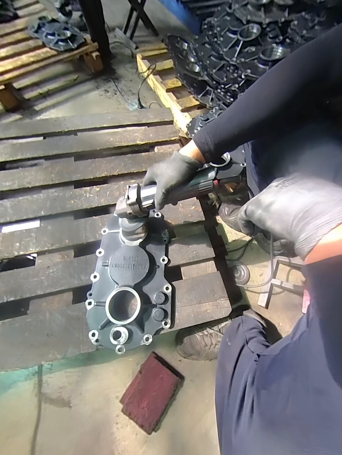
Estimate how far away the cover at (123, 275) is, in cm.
48.6
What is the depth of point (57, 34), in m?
0.915
